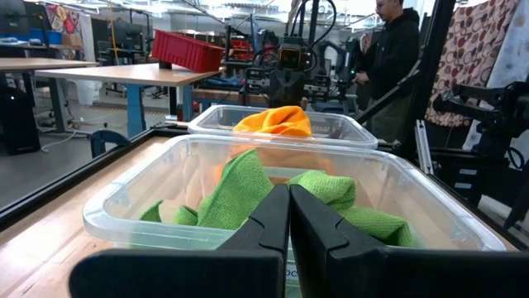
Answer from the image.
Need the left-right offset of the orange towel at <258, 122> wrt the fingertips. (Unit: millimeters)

23 mm left, roughly.

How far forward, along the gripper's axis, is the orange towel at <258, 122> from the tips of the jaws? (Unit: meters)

Roughly 0.289 m ahead of the tips.

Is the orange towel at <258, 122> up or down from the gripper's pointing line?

Go down.

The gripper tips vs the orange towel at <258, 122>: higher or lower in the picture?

In the picture, the gripper tips appear lower than the orange towel at <258, 122>.

